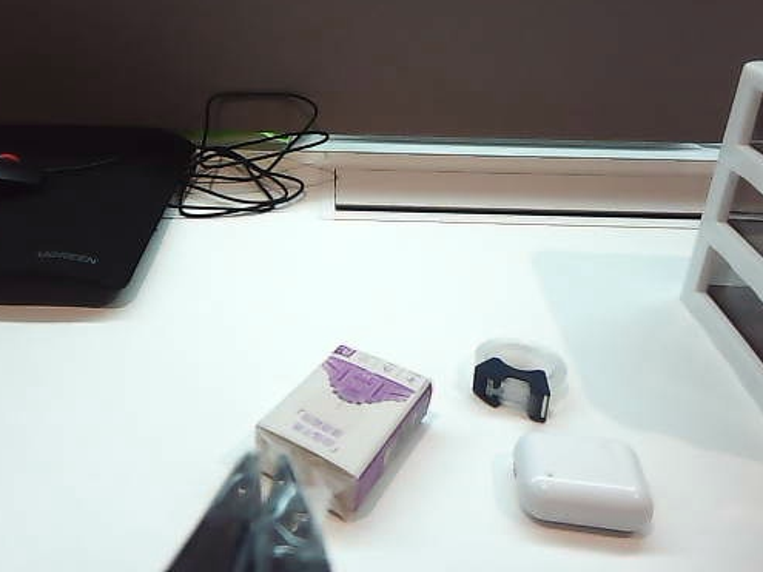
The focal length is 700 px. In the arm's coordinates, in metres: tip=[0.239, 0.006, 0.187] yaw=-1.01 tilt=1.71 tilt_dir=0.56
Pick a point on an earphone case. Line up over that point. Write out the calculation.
Earphone case: pixel (581, 478)
Spot straight below the gripper: below the image
Offset right in the image ≈ 0.116 m
Offset up in the image ≈ 0.166 m
Image right, in the arm's axes = (cos(yaw), sin(yaw)) = (cos(-1.01), sin(-1.01)) = (0.532, -0.847)
Image up, in the arm's axes = (-sin(yaw), cos(yaw)) = (0.847, 0.532)
Move = offset right × image right + offset up × image up = 0.116 × (0.532, -0.847) + 0.166 × (0.847, 0.532) = (0.202, -0.010) m
Goal = tip + move = (0.239, 0.006) + (0.202, -0.010) = (0.441, -0.004) m
Length of the move = √(0.202² + (-0.010)²) = 0.202 m
Lined up already (within 0.02 m)? 0.202 ≥ 0.02, so no
